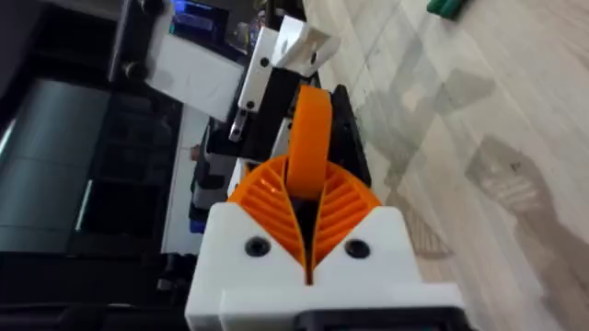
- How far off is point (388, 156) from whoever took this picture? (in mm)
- 404 mm.
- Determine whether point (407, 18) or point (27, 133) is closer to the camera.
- Point (407, 18).
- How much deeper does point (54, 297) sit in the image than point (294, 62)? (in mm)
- 1031 mm.
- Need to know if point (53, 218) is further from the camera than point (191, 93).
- Yes.
